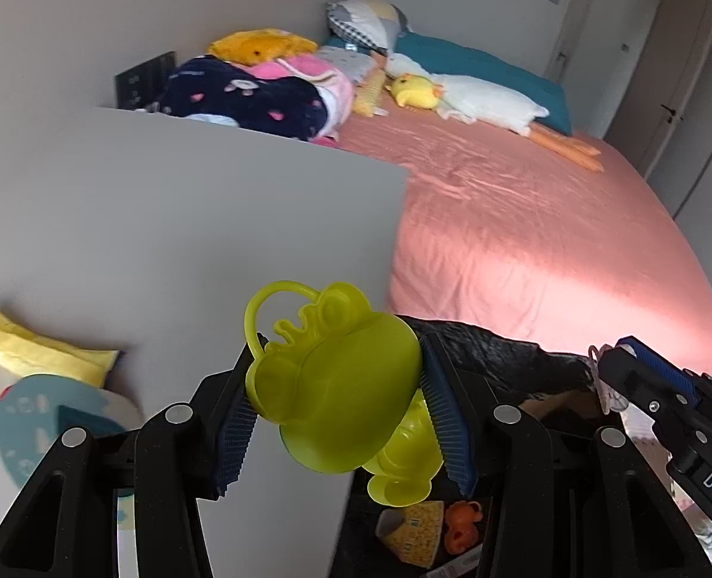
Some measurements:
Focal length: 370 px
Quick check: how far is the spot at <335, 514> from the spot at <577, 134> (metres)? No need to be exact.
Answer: approx. 2.2 metres
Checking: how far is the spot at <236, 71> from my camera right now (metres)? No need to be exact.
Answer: approx. 0.5 metres
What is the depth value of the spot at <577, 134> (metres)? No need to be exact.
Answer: approx. 1.7 metres
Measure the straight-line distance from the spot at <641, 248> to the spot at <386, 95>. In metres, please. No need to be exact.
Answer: approx. 1.2 metres
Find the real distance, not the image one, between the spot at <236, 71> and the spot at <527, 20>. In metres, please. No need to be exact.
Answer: approx. 2.7 metres
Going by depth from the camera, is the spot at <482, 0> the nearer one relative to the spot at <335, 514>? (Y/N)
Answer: N
